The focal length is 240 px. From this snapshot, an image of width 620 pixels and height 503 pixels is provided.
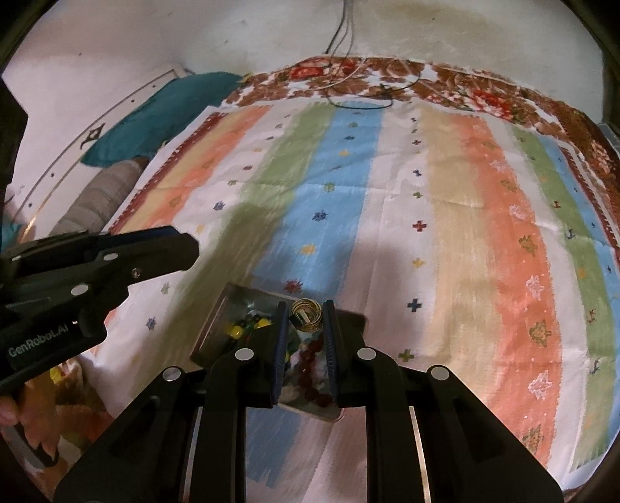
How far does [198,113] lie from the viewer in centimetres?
70.4

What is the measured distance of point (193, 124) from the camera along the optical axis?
0.683m

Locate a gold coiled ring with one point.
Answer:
(307, 315)

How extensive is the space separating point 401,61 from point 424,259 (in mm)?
800

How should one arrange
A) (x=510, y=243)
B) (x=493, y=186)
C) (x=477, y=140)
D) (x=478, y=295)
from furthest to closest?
(x=477, y=140) > (x=493, y=186) > (x=510, y=243) > (x=478, y=295)

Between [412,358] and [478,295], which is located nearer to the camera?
[412,358]

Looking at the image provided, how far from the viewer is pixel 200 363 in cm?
18.9

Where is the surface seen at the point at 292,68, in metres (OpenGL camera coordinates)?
(-0.070, 0.759, -0.762)

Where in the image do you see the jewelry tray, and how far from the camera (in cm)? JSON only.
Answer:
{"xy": [217, 313], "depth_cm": 21.5}

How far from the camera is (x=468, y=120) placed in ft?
1.489

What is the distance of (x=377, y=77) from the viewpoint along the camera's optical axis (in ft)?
2.083

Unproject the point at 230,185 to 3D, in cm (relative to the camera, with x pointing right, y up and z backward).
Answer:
(-15.1, 13.0, -42.8)

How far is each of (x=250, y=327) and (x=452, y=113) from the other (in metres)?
0.685

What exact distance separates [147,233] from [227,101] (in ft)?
2.950

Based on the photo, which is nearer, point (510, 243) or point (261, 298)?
point (261, 298)

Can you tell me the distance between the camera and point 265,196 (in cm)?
39.3

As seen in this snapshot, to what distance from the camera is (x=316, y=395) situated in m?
0.196

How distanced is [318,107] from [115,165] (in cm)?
65.3

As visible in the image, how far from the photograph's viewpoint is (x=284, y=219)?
1.160 ft
